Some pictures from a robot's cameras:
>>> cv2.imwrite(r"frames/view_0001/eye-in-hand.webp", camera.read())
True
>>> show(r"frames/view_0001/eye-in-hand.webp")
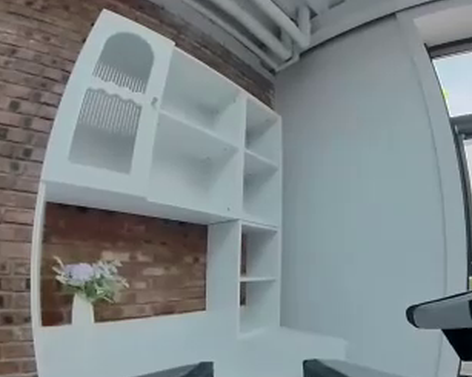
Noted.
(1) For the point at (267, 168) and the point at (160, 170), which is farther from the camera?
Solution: The point at (267, 168)
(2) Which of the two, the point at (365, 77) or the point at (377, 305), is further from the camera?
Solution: The point at (365, 77)
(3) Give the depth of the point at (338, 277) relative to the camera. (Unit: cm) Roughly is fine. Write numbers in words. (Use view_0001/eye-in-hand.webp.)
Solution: One hundred fifteen centimetres
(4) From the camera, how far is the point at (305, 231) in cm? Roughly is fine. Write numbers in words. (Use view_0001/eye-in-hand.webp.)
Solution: One hundred forty centimetres
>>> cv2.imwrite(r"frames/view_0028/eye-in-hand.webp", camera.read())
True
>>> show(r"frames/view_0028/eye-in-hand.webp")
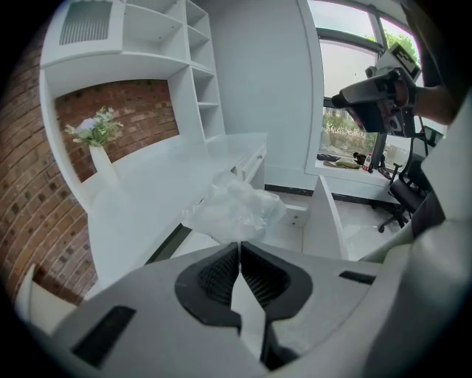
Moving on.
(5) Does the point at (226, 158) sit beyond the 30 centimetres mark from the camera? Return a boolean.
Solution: True
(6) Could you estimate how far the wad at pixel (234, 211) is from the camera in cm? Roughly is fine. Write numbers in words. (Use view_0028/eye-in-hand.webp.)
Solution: Thirteen centimetres
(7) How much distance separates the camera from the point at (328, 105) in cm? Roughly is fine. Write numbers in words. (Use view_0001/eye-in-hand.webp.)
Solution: One hundred fifty-five centimetres
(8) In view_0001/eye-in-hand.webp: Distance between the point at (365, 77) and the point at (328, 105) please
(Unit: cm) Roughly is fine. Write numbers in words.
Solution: Thirty-one centimetres
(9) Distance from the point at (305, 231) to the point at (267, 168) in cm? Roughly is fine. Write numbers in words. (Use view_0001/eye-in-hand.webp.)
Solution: Forty-seven centimetres
